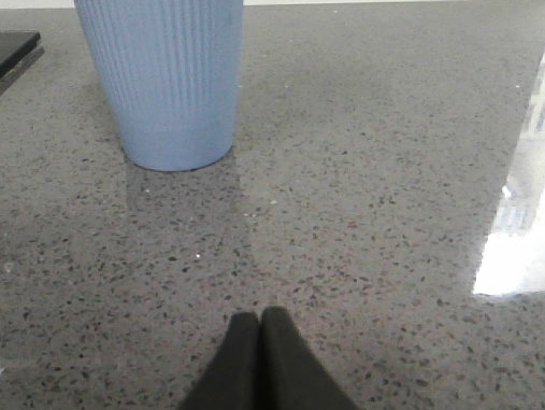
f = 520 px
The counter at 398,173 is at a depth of 25.7 centimetres.
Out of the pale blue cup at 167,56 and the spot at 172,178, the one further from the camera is the spot at 172,178.
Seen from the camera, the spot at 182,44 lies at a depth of 20.7 centimetres.
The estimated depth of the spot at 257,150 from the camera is 27.5 centimetres.
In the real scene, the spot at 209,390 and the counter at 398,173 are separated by 19.4 centimetres, point to point.
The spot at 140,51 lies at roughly 20.5 centimetres from the camera.
